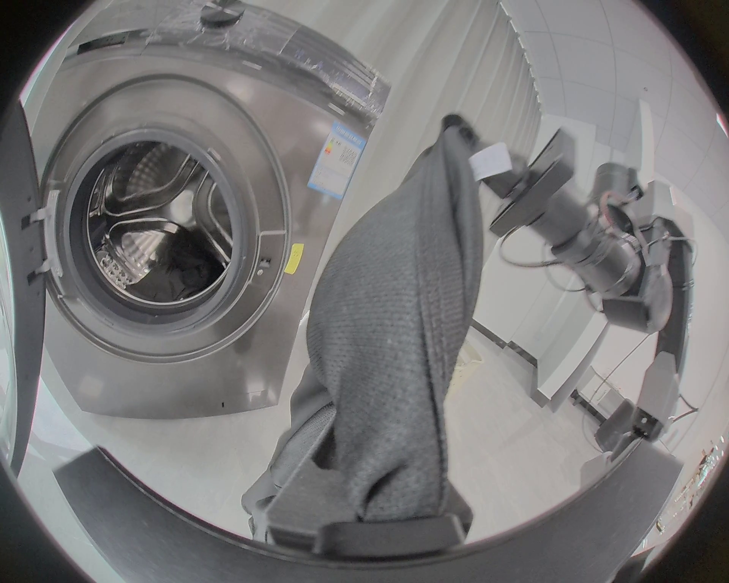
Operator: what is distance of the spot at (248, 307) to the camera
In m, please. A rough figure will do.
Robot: 0.32 m.
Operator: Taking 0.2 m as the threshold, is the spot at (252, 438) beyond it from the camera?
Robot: yes
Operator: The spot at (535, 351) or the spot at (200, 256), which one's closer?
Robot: The spot at (200, 256).
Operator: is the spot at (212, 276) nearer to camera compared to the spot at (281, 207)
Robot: no
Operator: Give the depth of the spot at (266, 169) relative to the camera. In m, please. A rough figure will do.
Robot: It's about 0.23 m away.
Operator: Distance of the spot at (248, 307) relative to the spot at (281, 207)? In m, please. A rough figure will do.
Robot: approx 0.18 m
